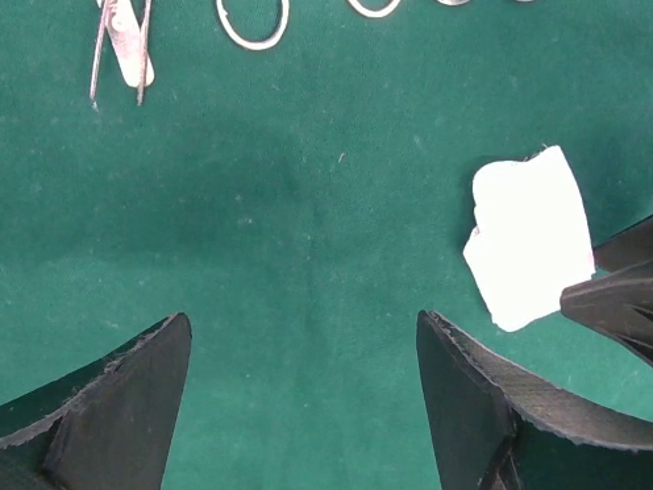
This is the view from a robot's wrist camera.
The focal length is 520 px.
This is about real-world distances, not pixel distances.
how far away is point (86, 128) from point (119, 274)
Answer:
0.055 m
Depth estimate for point (294, 397), please.
Answer:
0.237 m
Am I right that point (327, 285) is closer to the camera than point (86, 128), or not? (yes/no)
Answer:
No
So how much further back is point (119, 274) than point (32, 440), then?
Answer:
0.124 m
Can you tell if point (342, 145) is more than 0.26 m away from the camera? (yes/no)
Answer:
No
